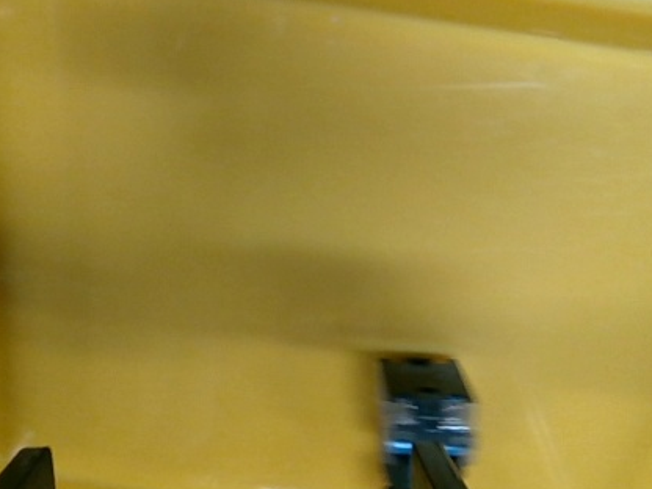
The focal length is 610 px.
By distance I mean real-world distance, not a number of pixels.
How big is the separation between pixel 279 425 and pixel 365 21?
15.9 cm

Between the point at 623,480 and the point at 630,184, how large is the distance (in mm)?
125

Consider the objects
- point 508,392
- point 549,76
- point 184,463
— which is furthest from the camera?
point 184,463

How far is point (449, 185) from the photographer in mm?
205

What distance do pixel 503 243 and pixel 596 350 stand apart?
0.056 m

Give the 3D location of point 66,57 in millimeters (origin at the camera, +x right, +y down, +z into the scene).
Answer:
(-85, -62, 192)

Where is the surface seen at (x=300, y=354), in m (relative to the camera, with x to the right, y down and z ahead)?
(-0.010, 0.043, 0.235)

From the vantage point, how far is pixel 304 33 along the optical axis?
187 mm

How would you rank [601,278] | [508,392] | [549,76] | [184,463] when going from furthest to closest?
[184,463] > [508,392] > [601,278] > [549,76]

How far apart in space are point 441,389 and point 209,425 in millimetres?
99

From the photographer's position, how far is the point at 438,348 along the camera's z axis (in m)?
0.231

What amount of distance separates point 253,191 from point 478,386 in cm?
11.4

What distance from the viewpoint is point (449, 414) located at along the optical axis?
211 mm

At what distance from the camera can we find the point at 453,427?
0.211 meters

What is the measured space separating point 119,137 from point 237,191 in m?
0.044

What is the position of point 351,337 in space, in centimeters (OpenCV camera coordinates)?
(0.9, 3.5, 23.1)

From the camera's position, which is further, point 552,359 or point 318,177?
point 552,359

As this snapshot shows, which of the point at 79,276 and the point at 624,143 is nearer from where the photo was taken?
the point at 624,143

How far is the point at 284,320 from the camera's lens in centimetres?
22.9

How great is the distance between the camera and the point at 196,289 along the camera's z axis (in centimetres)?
22.5

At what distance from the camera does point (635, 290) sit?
0.715 feet

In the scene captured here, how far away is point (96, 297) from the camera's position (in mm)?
228

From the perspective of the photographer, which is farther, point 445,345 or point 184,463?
point 184,463
